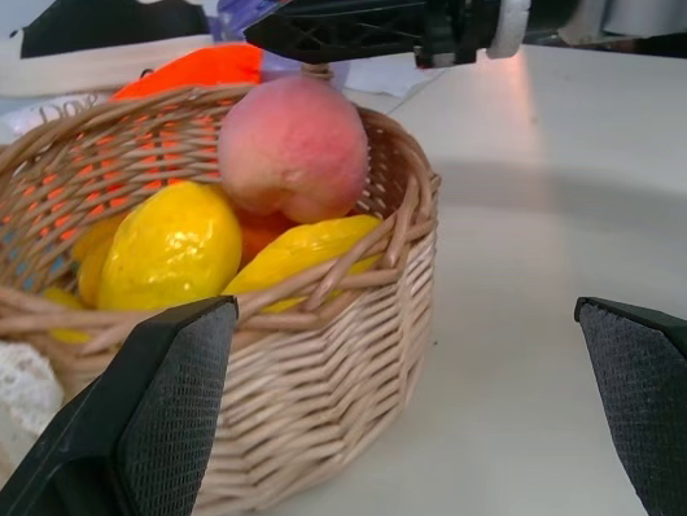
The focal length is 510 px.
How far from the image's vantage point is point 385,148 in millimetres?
241

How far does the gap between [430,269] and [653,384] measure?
132 mm

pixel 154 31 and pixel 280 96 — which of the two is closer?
pixel 280 96

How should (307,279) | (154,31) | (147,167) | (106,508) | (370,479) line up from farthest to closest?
(154,31) > (147,167) > (370,479) > (307,279) > (106,508)

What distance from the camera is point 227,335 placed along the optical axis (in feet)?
0.335

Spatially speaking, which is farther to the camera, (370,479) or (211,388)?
(370,479)

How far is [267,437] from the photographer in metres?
0.178

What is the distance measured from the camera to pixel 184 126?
0.953 feet

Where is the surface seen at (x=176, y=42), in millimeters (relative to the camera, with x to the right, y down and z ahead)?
(-179, -233, 566)

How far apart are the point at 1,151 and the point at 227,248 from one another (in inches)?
4.24

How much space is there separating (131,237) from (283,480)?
11.6 cm

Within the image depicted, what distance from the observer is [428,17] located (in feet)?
0.684

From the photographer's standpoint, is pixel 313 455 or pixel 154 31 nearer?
pixel 313 455

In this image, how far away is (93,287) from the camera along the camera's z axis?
24.6cm

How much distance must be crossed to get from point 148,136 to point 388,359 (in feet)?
0.607

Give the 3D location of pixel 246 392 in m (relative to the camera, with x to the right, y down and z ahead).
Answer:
(-0.030, 0.042, 0.161)

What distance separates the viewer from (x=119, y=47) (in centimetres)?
56.1

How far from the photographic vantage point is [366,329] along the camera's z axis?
0.593 ft

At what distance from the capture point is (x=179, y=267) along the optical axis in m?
0.213

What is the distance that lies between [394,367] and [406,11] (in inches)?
5.65

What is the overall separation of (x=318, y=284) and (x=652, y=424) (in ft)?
0.320

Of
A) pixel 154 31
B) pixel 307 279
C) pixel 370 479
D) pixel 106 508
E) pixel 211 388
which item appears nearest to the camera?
pixel 106 508

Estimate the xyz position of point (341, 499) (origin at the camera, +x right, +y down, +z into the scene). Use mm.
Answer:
(-1, 93, 195)
